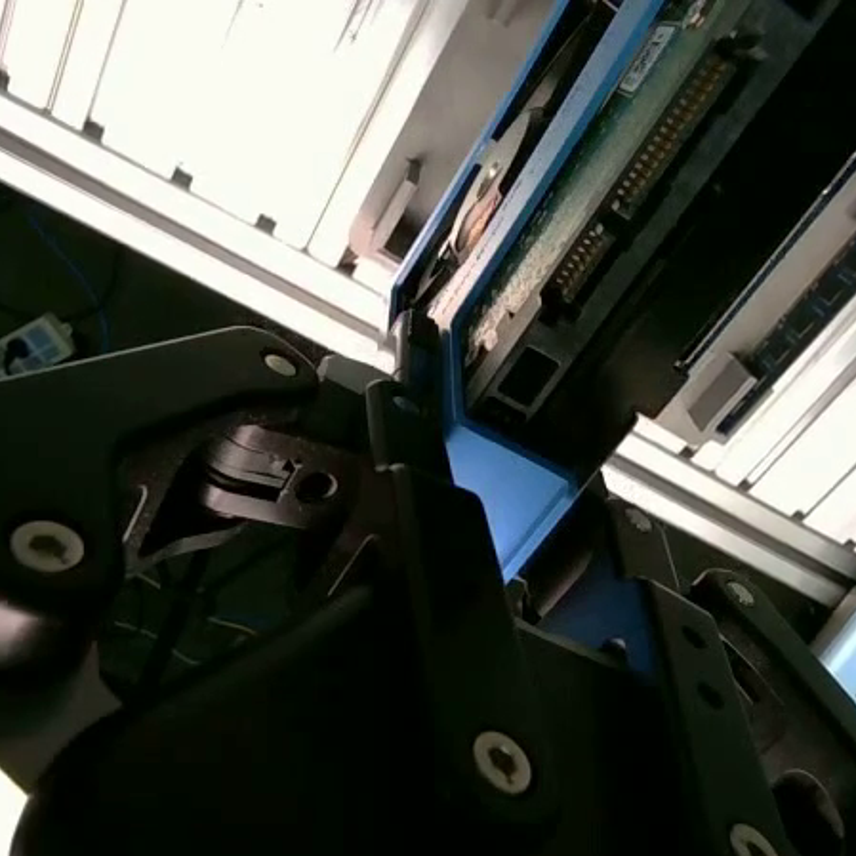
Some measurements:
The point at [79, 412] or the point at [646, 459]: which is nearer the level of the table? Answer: the point at [646, 459]
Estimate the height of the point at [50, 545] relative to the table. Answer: around 11.3 in
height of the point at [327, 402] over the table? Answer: around 9.4 in
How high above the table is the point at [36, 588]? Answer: around 11.5 in
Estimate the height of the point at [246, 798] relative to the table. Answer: around 11.9 in
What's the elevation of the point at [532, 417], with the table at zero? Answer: around 9.0 in
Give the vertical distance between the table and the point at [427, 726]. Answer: around 11.6 in
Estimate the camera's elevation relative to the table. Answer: around 13.4 in
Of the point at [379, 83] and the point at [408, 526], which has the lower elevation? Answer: the point at [379, 83]
